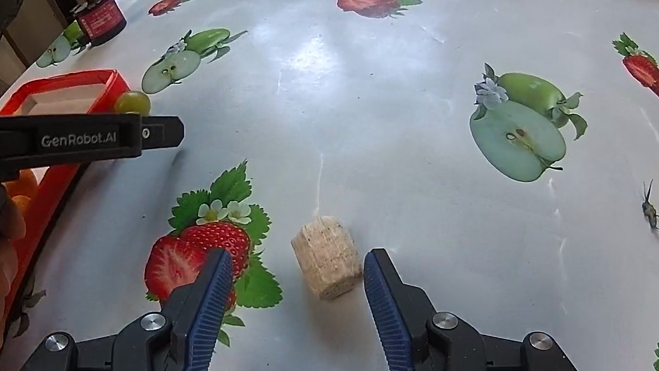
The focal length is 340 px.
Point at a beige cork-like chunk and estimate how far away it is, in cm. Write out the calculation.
Pixel: (327, 257)
Opposite edges: (301, 269), (353, 244)
Span in the image = sqrt((353 - 301)^2 + (269 - 244)^2) = 58 px
Real span ≈ 2.2 cm
Depth = focal length * real span / span in the image = 340 * 2.2 / 58 = 12.9 cm
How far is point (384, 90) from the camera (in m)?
0.200
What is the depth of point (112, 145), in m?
0.132
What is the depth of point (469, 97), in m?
0.182
